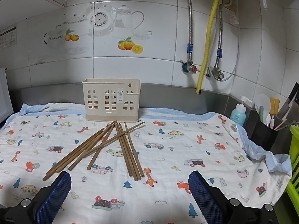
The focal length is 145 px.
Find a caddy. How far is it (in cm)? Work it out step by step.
Pixel: (111, 100)
Endpoints: (84, 99), (139, 101)
Size in the image = sqrt((139 - 84)^2 + (101 - 99)^2) = 55 px
Physical size ≈ 19.0 cm
Depth = focal length * physical size / size in the image = 145 * 19.0 / 55 = 50.1 cm
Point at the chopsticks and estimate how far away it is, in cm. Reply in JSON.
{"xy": [105, 145], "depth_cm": 39.0}
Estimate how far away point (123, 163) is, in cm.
33.9
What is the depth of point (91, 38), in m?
0.477
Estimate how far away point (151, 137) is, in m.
0.432
